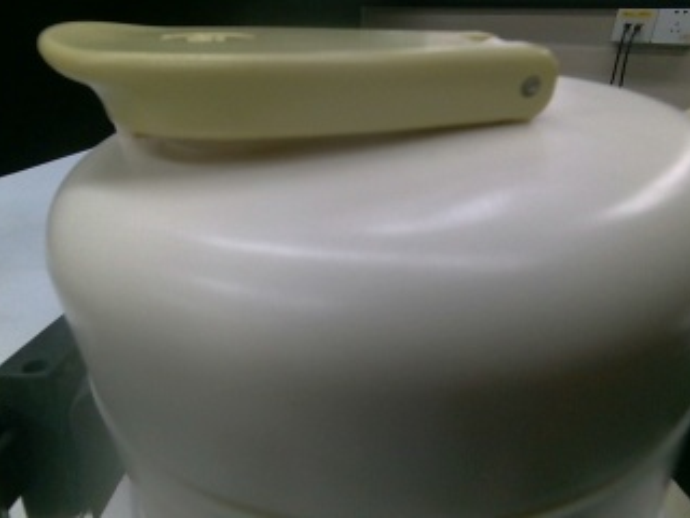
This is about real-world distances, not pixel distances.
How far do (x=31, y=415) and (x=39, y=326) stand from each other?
0.204 m

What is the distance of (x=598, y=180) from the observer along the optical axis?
2.27 inches

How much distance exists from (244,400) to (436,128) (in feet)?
0.149

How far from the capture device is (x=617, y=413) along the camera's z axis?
54 millimetres

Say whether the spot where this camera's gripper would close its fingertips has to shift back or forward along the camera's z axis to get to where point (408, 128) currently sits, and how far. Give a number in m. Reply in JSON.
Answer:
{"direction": "back", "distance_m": 0.047}

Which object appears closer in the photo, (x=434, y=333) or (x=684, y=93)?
(x=434, y=333)

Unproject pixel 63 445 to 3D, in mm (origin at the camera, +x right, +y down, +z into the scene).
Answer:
(-40, 26, 64)

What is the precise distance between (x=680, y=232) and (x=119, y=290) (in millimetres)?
65

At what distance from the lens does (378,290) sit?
4.8 centimetres

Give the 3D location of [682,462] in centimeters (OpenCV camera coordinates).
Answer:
(5.3, 3.2, 7.5)

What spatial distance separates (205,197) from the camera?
0.056m

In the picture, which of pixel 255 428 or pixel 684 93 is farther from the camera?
pixel 684 93

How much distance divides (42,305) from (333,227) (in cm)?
25.5

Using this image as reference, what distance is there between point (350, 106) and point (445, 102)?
0.044 ft

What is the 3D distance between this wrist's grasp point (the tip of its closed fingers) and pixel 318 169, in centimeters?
5.7

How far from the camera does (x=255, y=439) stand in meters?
0.051

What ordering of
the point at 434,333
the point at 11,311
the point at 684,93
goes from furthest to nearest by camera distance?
the point at 684,93
the point at 11,311
the point at 434,333

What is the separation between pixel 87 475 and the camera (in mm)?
69

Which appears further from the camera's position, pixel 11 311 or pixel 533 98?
pixel 11 311

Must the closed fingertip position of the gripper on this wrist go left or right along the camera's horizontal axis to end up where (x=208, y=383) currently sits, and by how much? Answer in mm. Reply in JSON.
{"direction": "left", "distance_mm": 19}

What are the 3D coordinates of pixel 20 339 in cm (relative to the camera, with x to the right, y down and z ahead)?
(-16.0, 4.0, 22.4)

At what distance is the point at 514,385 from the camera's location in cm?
4.8

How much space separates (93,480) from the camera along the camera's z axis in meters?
0.071

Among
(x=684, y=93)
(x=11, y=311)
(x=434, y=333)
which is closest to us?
(x=434, y=333)

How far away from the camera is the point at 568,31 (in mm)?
1204

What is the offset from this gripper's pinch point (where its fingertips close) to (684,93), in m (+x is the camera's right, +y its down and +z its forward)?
(0.808, -0.404, 1.031)
